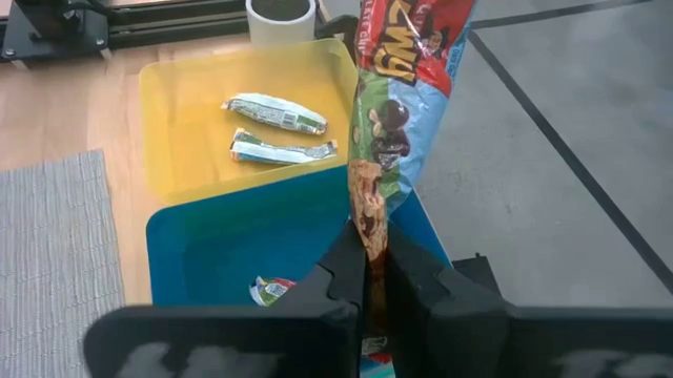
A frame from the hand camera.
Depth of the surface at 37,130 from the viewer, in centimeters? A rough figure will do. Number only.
42
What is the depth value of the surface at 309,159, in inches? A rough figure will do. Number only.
16
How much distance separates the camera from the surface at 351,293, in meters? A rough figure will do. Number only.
0.06
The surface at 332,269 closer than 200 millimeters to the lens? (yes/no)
yes
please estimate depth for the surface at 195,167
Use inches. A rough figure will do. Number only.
16
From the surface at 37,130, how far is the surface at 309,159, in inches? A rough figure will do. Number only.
13
